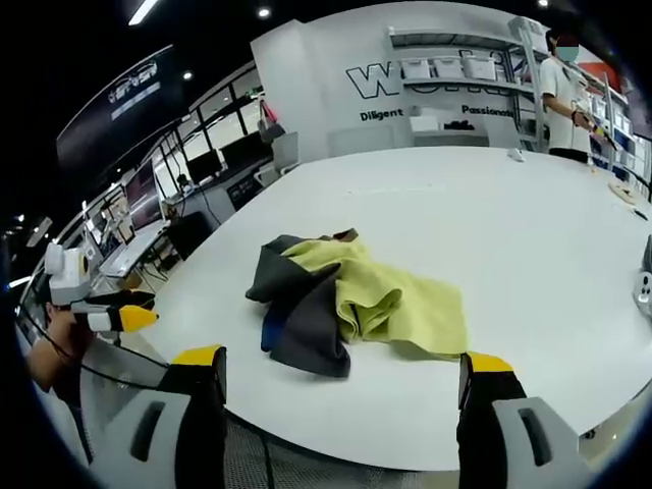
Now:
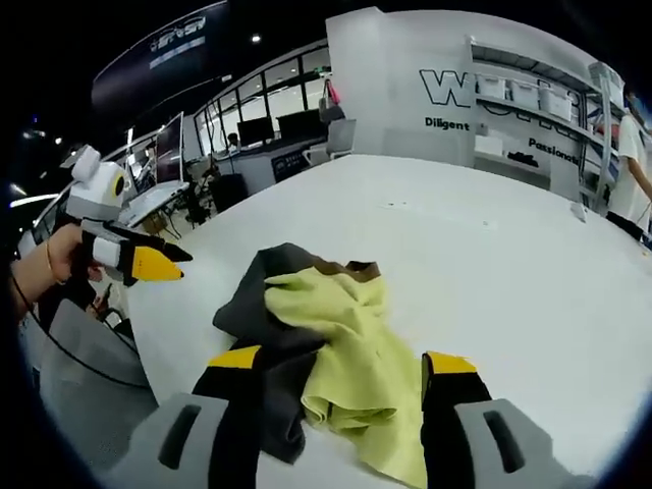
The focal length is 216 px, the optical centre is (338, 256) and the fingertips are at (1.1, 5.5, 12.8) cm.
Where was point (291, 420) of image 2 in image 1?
[334, 335]
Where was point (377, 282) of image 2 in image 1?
[357, 241]
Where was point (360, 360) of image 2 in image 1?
[364, 272]
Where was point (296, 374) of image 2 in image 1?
[327, 294]
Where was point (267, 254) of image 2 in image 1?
[270, 245]
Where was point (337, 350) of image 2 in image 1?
[348, 279]
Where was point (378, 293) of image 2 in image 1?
[360, 247]
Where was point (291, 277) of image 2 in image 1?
[300, 244]
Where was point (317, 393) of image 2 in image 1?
[345, 299]
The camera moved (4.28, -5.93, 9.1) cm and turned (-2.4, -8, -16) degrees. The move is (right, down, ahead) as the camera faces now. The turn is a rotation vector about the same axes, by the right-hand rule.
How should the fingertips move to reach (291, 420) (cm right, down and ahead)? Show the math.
Same point in image 1: (334, 335)
Lens distortion: too large to triangulate
Estimated depth ≈ 14.0 cm
Right of the camera ≈ -4.0 cm
Down from the camera ≈ 13.9 cm
From the fingertips = (right, down, depth) - fingertips = (-4.0, 13.9, 14.0) - (1.1, 5.5, 12.8) = (-5.1, 8.4, 1.2) cm
Would the fingertips close on that exact spot? no
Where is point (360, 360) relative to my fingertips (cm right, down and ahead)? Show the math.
Same point in image 1: (364, 272)
Lens distortion: too large to triangulate
Estimated depth ≈ 15.3 cm
Right of the camera ≈ 1.7 cm
Down from the camera ≈ 8.1 cm
From the fingertips = (right, down, depth) - fingertips = (1.7, 8.1, 15.3) - (1.1, 5.5, 12.8) = (0.6, 2.6, 2.5) cm
Would the fingertips close on that exact spot? no
